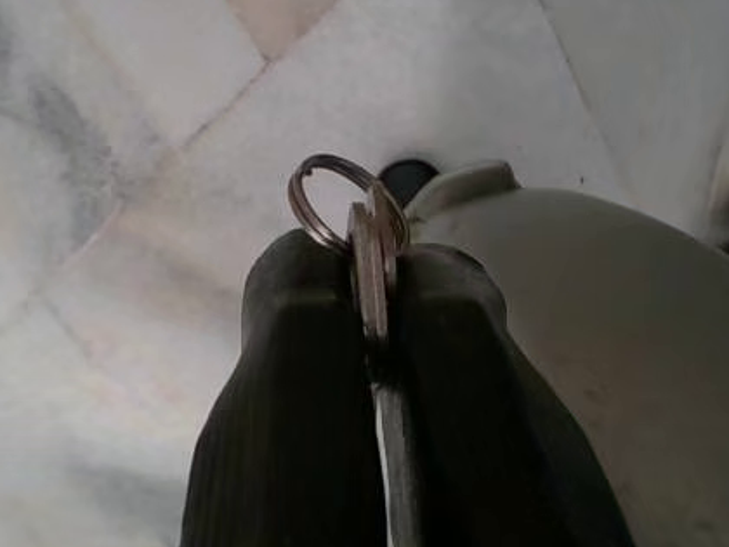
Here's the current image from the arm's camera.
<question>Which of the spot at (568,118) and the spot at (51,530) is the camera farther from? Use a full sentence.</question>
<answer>Of the two, the spot at (568,118) and the spot at (51,530), the farther is the spot at (51,530).</answer>
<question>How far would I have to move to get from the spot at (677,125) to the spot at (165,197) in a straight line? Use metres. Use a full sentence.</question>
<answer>distance from the spot at (677,125) to the spot at (165,197) is roughly 0.459 m</answer>
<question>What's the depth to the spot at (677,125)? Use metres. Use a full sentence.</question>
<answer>Relative to the camera, the spot at (677,125) sits at a depth of 0.613 m.</answer>
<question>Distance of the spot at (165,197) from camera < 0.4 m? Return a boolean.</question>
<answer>False</answer>
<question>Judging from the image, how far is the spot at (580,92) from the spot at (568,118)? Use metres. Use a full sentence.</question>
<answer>A string stretched from the spot at (580,92) to the spot at (568,118) would measure 0.024 m.</answer>
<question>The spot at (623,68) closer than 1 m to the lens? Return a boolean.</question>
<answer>True</answer>
